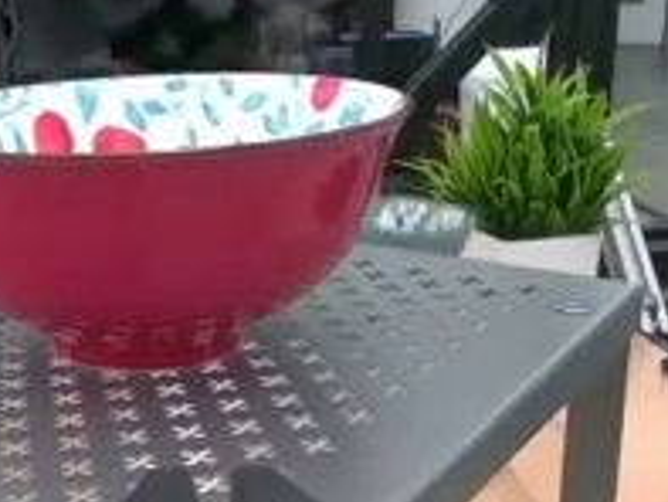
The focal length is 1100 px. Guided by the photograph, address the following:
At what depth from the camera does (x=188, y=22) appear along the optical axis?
0.502 m

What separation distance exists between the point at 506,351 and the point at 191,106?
103mm

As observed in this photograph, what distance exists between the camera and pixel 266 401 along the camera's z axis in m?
0.223

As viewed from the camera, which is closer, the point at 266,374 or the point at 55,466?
the point at 55,466

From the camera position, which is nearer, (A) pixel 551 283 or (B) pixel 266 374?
(B) pixel 266 374

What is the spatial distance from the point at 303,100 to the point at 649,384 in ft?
1.415

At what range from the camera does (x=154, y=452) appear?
0.198 metres

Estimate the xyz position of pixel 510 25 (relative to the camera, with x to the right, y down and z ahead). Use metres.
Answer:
(0.113, -0.151, 0.790)

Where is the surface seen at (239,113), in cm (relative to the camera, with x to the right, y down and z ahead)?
(-2.5, -3.5, 28.7)

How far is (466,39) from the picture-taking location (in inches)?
30.78

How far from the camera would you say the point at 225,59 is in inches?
20.02

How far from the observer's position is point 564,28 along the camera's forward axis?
788mm

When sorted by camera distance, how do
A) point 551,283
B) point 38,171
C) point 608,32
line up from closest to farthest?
point 38,171 < point 551,283 < point 608,32

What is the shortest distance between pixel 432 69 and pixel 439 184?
0.363 ft

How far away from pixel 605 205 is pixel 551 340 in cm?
44.2

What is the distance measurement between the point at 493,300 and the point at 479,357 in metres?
0.044

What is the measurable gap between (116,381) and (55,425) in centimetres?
2.4

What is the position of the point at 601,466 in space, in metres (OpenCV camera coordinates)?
(0.071, 0.059, 0.316)

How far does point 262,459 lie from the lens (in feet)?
0.644

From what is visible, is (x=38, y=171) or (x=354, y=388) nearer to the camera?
(x=38, y=171)

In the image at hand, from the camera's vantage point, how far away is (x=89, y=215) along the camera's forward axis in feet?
0.621

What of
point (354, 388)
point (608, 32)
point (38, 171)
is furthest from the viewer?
point (608, 32)

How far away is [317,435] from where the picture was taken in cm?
20.8
